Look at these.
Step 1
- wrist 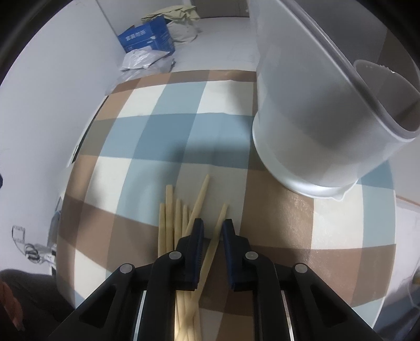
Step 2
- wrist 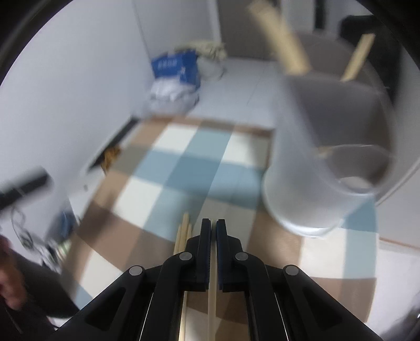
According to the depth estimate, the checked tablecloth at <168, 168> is 9.0 inches from the camera.
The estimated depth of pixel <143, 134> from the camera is 11.2 inches.
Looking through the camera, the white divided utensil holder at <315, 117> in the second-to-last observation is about 2.1 inches away.
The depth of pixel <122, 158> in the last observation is 9.9 inches.
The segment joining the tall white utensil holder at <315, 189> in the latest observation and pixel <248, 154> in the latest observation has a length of 5.4 inches.
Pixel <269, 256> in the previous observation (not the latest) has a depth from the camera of 4.4 inches.
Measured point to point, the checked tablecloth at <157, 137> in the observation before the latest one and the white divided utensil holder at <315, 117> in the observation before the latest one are 6.0 inches apart.
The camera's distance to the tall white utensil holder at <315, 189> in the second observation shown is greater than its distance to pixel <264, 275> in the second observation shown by 1.5 inches.
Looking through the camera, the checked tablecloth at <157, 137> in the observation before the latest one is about 6.5 inches away.
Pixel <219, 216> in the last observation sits 7.2 inches from the camera.
